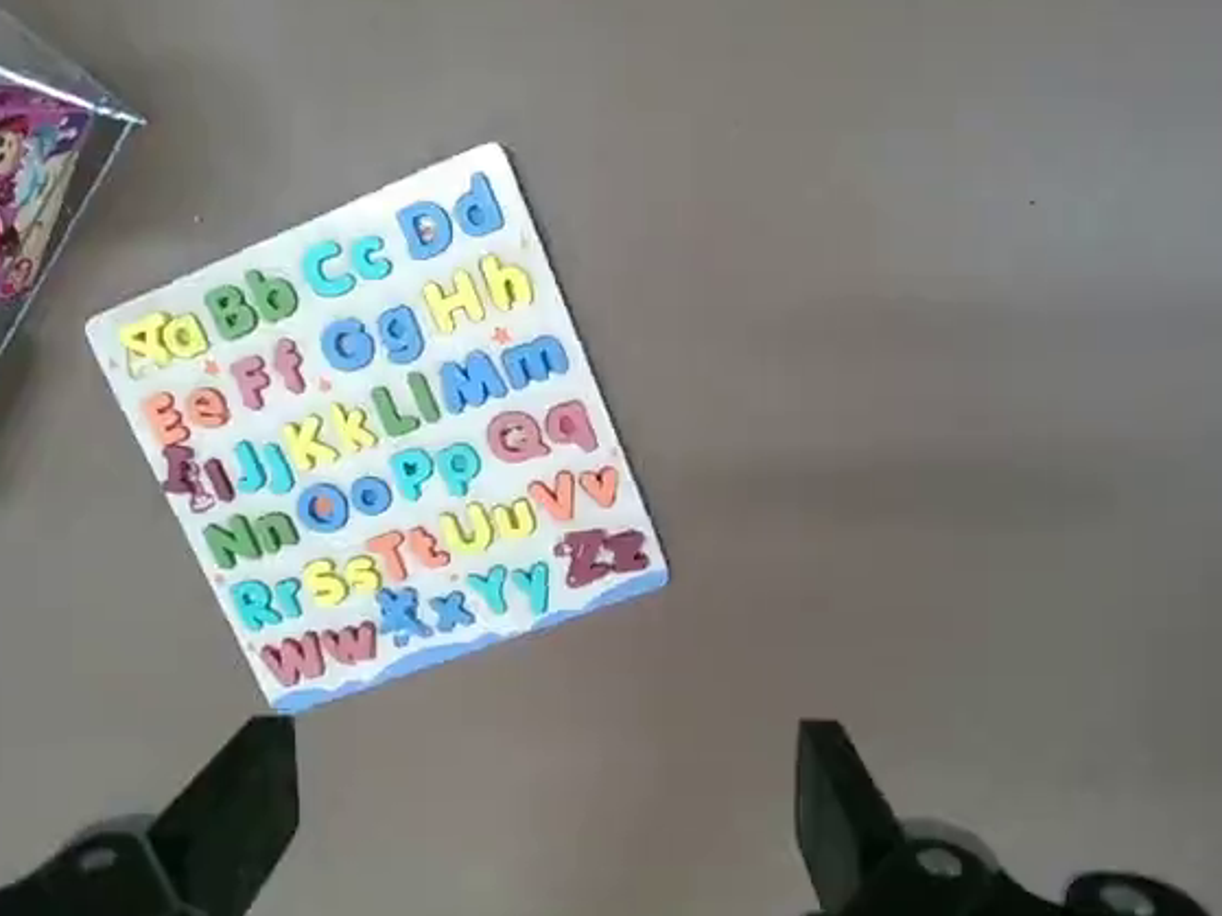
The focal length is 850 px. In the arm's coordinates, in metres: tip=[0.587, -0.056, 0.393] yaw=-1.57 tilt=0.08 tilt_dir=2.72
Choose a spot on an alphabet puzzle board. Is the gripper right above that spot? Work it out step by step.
Alphabet puzzle board: pixel (374, 425)
Spot straight below the gripper: (614, 412)
Gap right in the image: about -0.156 m
Gap up in the image: about -0.008 m
Image right, in the arm's axes = (cos(yaw), sin(yaw)) = (cos(-1.57), sin(-1.57)) = (0.001, -1.000)
Image up, in the arm's axes = (-sin(yaw), cos(yaw)) = (1.000, 0.001)
Move = gap right * image right + gap up * image up = -0.156 * (0.001, -1.000) + (-0.008) * (1.000, 0.001) = (-0.008, 0.156) m
Goal = tip + move = (0.587, -0.056) + (-0.008, 0.156) = (0.579, 0.100) m
Distance to move = sqrt((-0.008)^2 + 0.156^2) = 0.156 m
Lined up (within 0.02 m)? 0.156 >= 0.02, so no
